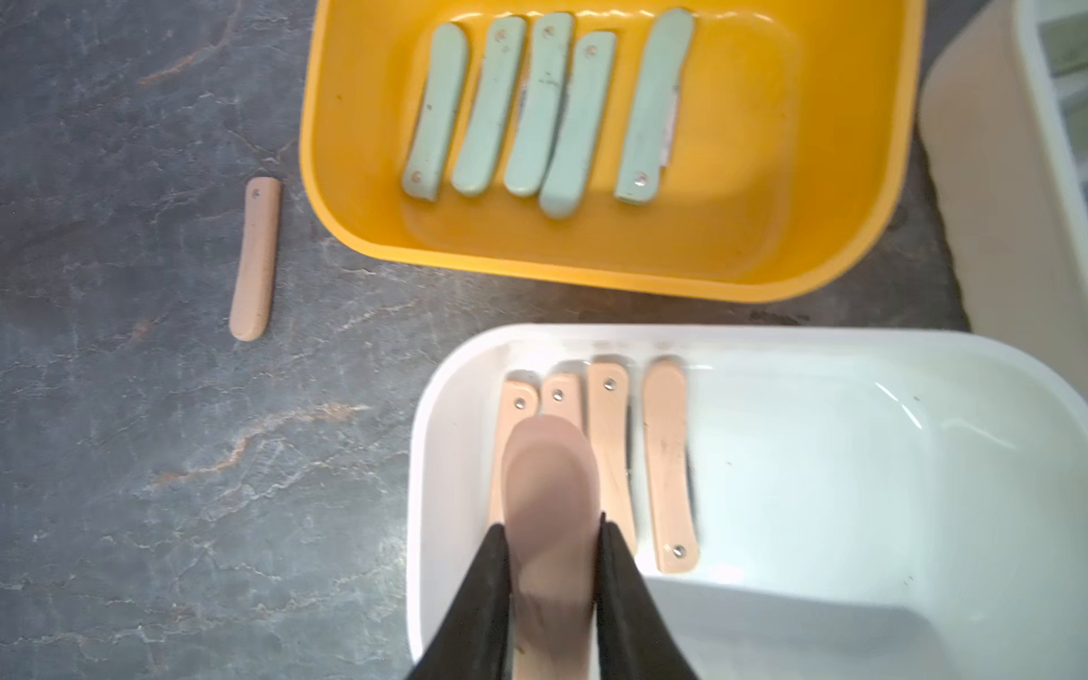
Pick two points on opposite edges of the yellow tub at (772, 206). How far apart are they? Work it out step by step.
True span: about 24.7 cm
Edges: (301, 151), (907, 151)
Span in the image = 907 - 301 = 606 px
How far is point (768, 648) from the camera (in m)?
0.193
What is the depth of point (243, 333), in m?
0.242
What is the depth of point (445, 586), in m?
0.178
